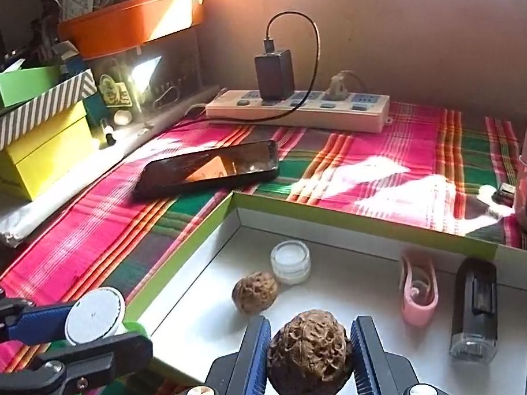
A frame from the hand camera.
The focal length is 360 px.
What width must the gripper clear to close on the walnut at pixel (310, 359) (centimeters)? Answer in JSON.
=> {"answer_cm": 2.9}
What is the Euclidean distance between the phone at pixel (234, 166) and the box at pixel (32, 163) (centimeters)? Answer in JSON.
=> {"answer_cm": 30.8}
